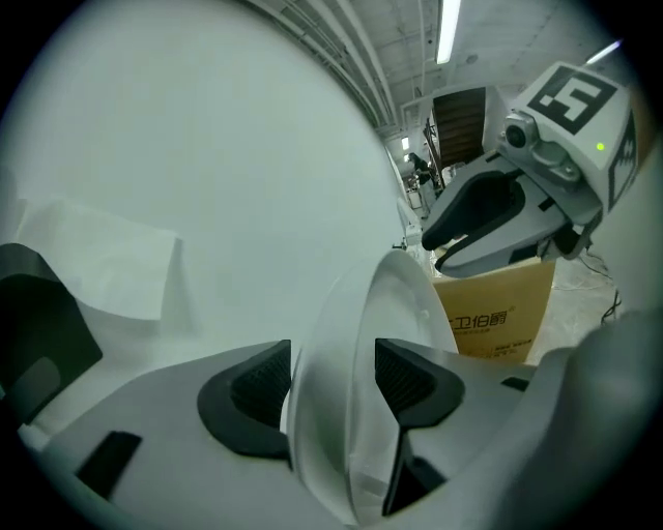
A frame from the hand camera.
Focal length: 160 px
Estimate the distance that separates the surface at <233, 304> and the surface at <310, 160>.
437 millimeters
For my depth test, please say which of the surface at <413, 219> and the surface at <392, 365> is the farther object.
The surface at <413, 219>
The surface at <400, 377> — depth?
60 millimeters
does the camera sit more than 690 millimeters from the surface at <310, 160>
No
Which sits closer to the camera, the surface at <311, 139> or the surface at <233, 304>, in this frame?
The surface at <233, 304>
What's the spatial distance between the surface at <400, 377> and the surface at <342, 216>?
507 millimeters
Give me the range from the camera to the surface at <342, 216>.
520 millimeters
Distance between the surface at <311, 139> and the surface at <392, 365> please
617 millimeters
